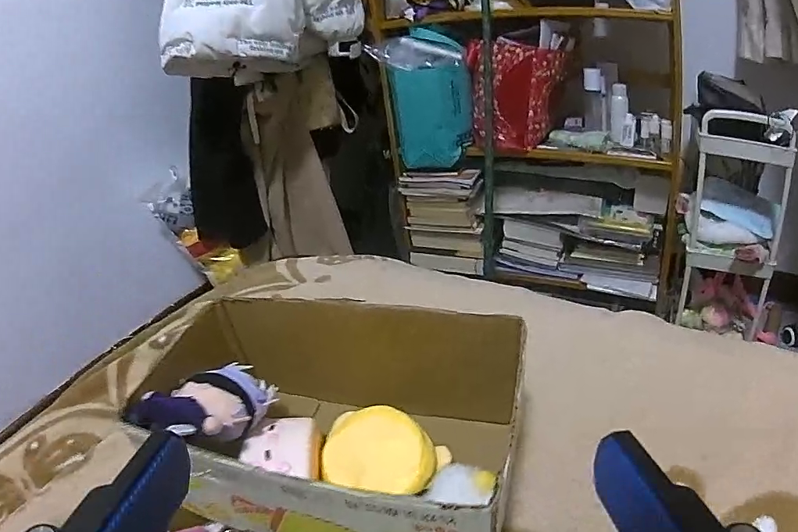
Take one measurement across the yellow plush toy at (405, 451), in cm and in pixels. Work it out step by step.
Physical size ≈ 8.8 cm
Opposite edges: (325, 442), (450, 457)
Size in pixels = √((450 − 325)² + (457 − 442)²) = 126 px
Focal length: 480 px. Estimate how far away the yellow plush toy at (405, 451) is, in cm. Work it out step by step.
Depth = focal length × physical size ÷ size in pixels = 480 × 8.8 ÷ 126 = 33.5 cm
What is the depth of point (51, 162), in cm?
96.3
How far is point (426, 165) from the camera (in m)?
1.122
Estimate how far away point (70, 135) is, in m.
0.986
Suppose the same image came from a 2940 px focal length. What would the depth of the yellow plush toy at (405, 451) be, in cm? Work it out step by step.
Depth = focal length × physical size ÷ size in pixels = 2940 × 8.8 ÷ 126 = 205.3 cm
